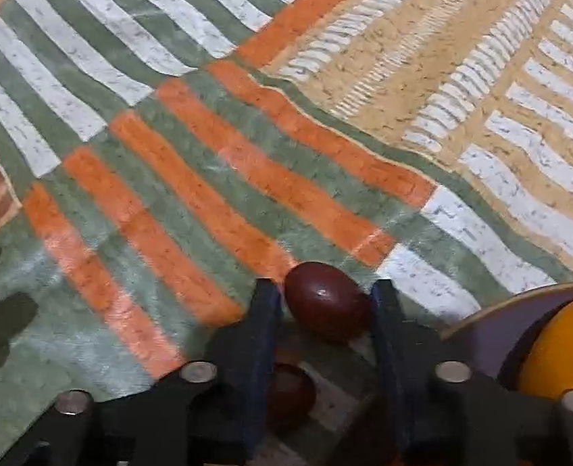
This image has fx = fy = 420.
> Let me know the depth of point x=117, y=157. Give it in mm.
Point x=117, y=157 sits about 149 millimetres away.
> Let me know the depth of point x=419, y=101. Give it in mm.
Point x=419, y=101 sits about 152 millimetres away.
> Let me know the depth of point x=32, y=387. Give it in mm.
Point x=32, y=387 sits about 115 millimetres away.
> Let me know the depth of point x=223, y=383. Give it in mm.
Point x=223, y=383 sits about 82 millimetres away.
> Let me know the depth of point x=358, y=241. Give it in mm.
Point x=358, y=241 sits about 133 millimetres away.
